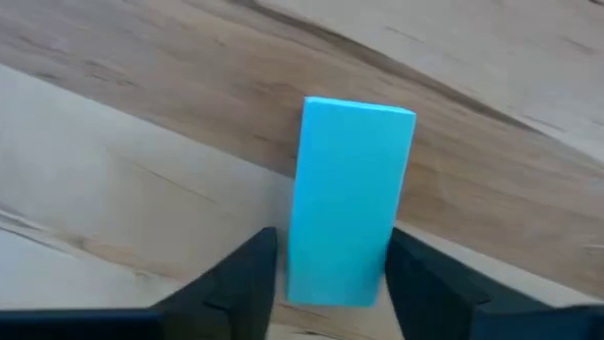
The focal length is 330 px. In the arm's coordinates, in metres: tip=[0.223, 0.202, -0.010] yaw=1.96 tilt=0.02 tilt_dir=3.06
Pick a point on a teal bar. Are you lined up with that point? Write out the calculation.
Teal bar: at (346, 199)
Going straight down, the gripper lands at: (333, 240)
Gap right in the image: about 0.003 m
Gap up in the image: about 0.019 m
Image right, in the arm's axes = (cos(yaw), sin(yaw)) = (cos(1.96), sin(1.96)) = (-0.379, 0.925)
Image up, in the arm's axes = (-sin(yaw), cos(yaw)) = (-0.925, -0.379)
Move = gap right * image right + gap up * image up = 0.003 * (-0.379, 0.925) + 0.019 * (-0.925, -0.379) = (-0.019, -0.004) m
Target = tip + move = (0.223, 0.202) + (-0.019, -0.004) = (0.204, 0.198) m
Length of the move = sqrt((-0.019)^2 + (-0.004)^2) = 0.019 m
Lined up (within 0.02 m)? 0.019 < 0.02, so yes
